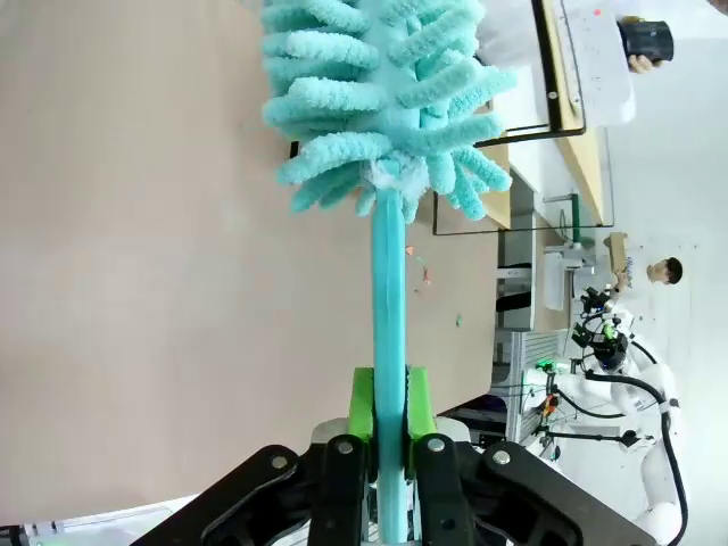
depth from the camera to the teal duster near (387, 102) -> 106 mm
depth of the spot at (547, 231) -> 2070 mm
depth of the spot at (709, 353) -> 2505 mm
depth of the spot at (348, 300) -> 621 mm
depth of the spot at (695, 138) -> 2368 mm
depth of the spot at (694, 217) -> 2658 mm
